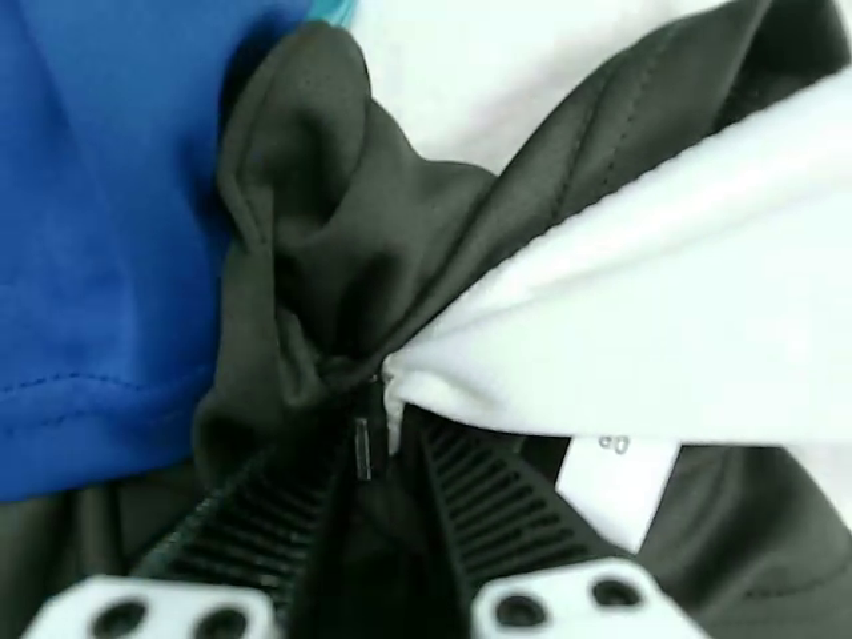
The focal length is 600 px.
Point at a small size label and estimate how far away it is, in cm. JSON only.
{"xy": [614, 478], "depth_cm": 10.8}
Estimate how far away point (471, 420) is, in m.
0.109
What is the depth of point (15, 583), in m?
0.120
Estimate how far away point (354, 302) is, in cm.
11.9
